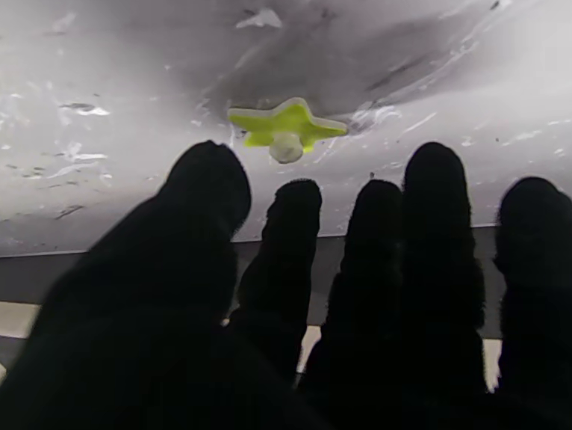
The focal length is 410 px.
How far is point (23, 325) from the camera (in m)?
0.529
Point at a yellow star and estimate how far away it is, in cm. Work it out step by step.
Position in the image: (284, 129)
Edges: (246, 137), (339, 122)
Span in the image = √((339 - 246)² + (137 - 122)²) = 94 px
Physical span ≈ 3.6 cm
Distance from the camera = focal length × physical span / span in the image = 410 × 3.6 / 94 = 15.7 cm
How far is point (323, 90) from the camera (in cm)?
13.7
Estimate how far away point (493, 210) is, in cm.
27.9
